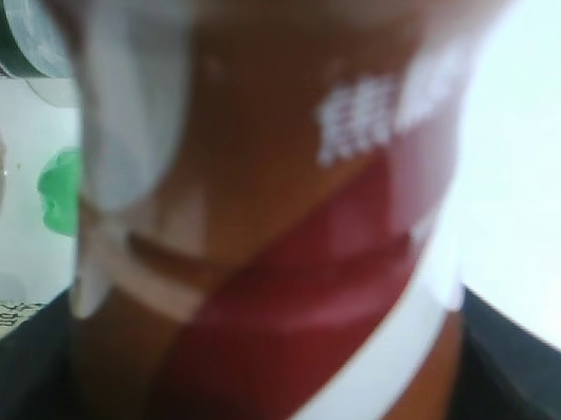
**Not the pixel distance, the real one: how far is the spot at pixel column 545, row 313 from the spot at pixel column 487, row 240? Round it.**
approximately 8 centimeters

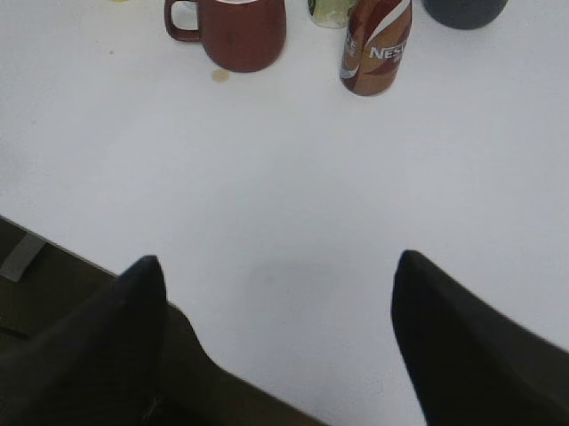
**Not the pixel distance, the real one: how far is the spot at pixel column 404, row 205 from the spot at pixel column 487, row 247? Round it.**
approximately 7 centimeters

